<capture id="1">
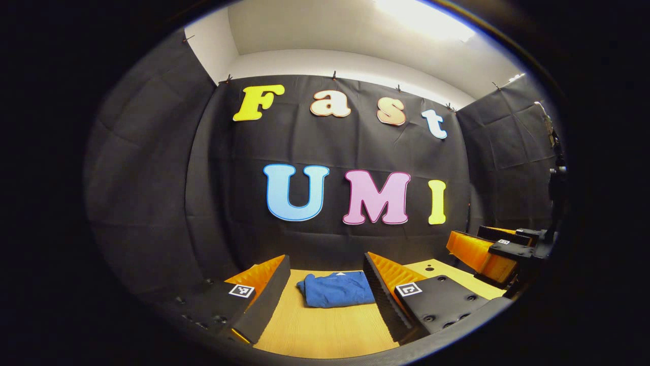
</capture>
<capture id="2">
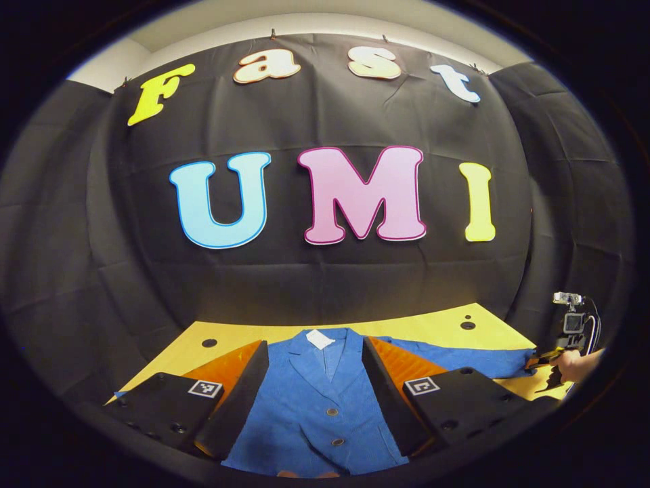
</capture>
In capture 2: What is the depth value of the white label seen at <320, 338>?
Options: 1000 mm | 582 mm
582 mm

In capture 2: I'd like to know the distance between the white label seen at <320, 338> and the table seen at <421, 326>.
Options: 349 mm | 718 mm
349 mm

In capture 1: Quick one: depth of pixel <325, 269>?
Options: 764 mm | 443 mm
764 mm

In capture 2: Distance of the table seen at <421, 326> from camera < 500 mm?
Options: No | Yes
No

